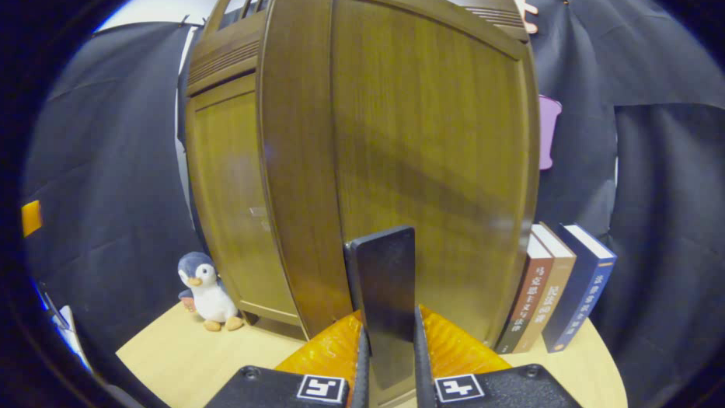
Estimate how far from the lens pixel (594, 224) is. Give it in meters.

0.661 meters

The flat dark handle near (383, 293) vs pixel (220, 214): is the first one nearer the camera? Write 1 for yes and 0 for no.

1

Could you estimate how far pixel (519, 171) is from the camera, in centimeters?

23.1 centimeters

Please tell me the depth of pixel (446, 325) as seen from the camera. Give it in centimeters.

10.9 centimeters

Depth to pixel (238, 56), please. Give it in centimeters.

28.8 centimeters

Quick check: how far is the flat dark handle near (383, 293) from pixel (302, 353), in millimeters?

51 millimeters

